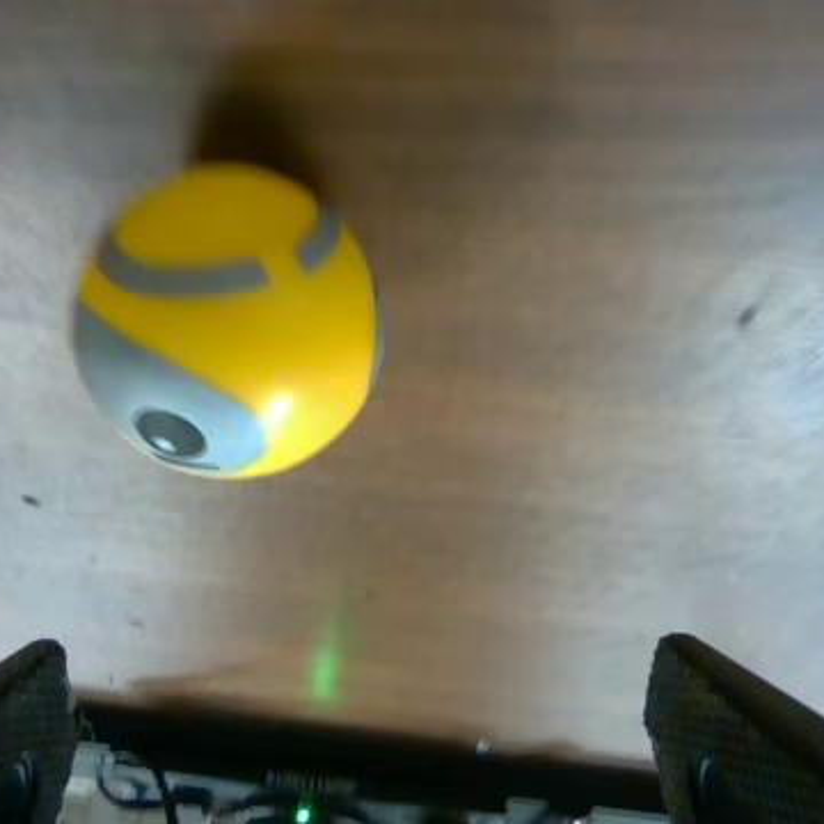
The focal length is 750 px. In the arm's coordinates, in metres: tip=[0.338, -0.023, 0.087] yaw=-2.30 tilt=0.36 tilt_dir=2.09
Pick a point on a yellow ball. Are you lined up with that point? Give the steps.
Yellow ball: at (225, 333)
Going straight down, the gripper lands at: (419, 257)
Offset right in the image ≈ -0.027 m
Offset up in the image ≈ 0.017 m (measured in the arm's xy plane; from this camera angle, the point appears below the landing spot)
Image right, in the arm's axes = (cos(yaw), sin(yaw)) = (cos(-2.30), sin(-2.30)) = (-0.666, -0.746)
Image up, in the arm's axes = (-sin(yaw), cos(yaw)) = (0.746, -0.666)
Move = offset right × image right + offset up × image up = -0.027 × (-0.666, -0.746) + 0.017 × (0.746, -0.666) = (0.031, 0.009) m
New position = tip + move = (0.338, -0.023) + (0.031, 0.009) = (0.369, -0.014) m
Distance to move = √(0.031² + 0.009²) = 0.032 m
Lined up (within 0.02 m)? 0.032 ≥ 0.02, so no
